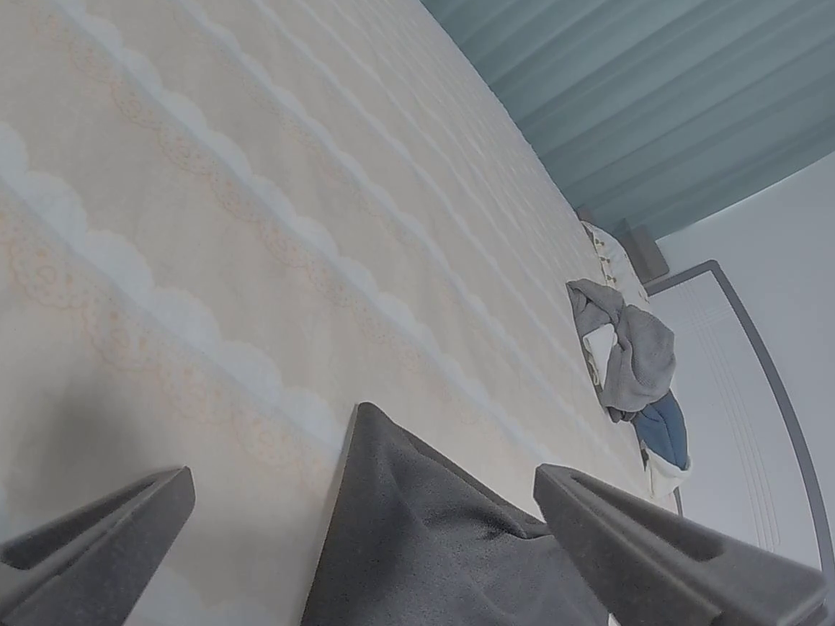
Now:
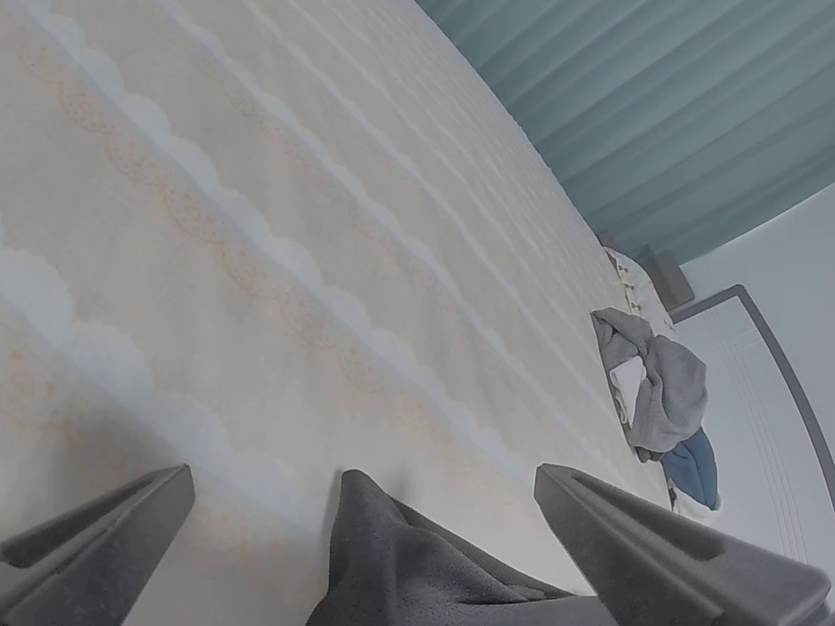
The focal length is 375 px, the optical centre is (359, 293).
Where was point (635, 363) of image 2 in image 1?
[606, 330]
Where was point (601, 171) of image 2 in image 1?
[580, 146]
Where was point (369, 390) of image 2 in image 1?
[378, 342]
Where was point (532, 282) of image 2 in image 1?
[511, 254]
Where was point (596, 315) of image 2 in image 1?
[571, 286]
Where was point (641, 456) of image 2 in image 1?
[613, 416]
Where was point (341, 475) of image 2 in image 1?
[357, 408]
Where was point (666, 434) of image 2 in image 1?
[636, 395]
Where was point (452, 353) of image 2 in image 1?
[443, 313]
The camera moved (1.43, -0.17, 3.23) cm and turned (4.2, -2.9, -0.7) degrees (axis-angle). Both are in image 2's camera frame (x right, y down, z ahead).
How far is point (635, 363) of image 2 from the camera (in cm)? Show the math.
Match in image 1: (606, 330)
Lens distortion: too large to triangulate
Depth ≈ 44.5 cm
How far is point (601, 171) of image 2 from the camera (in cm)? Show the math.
Match in image 1: (580, 146)
Lens distortion: too large to triangulate
Depth ≈ 132.7 cm
